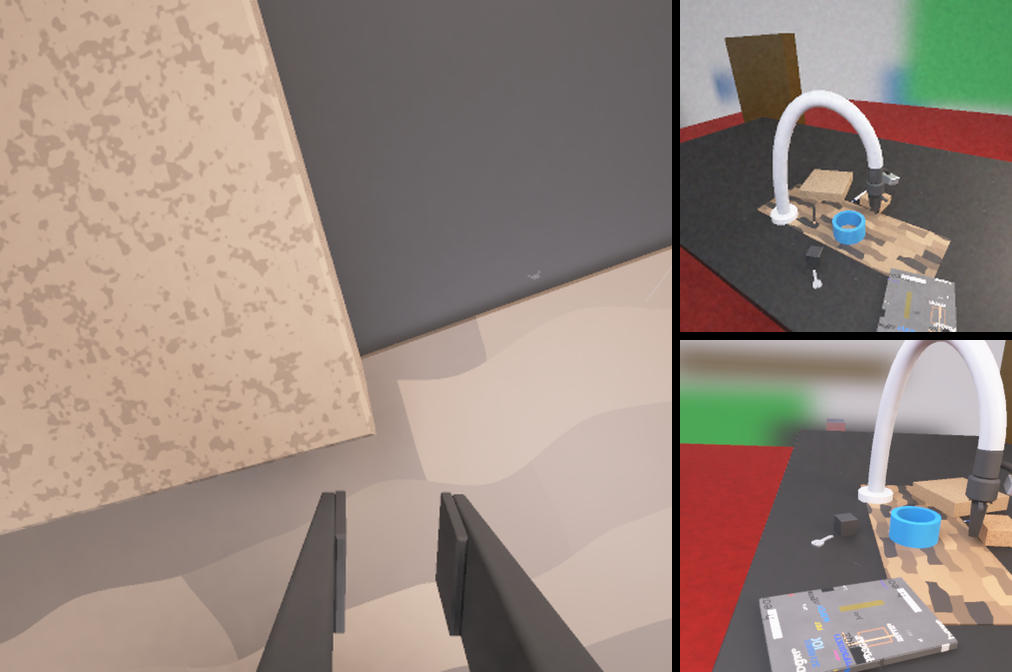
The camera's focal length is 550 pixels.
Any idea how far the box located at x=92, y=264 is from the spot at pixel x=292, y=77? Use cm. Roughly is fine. 5
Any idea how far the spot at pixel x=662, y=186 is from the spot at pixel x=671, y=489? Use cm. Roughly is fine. 6
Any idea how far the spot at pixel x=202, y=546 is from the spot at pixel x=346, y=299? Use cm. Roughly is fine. 6
